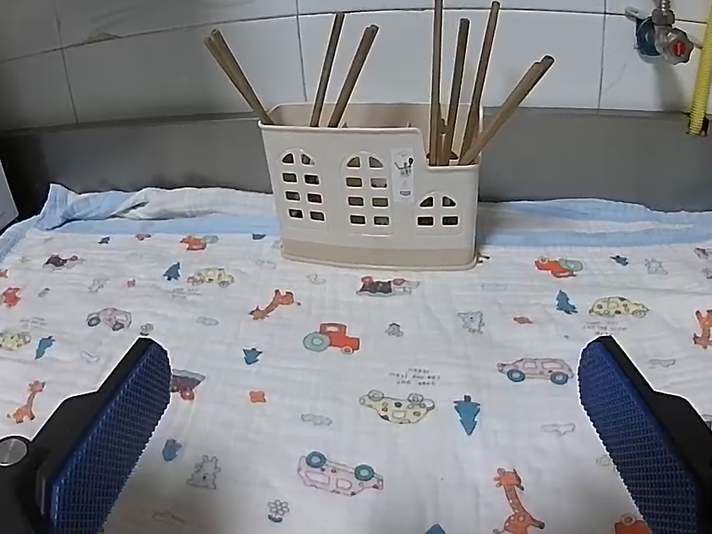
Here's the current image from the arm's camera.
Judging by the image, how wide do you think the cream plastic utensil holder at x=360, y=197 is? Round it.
roughly 19 centimetres
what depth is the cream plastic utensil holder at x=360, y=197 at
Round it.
Roughly 47 centimetres.
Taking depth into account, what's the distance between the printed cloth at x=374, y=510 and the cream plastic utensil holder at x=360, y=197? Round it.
I get 27 centimetres.
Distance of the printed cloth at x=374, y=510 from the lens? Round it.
Estimated at 27 centimetres.
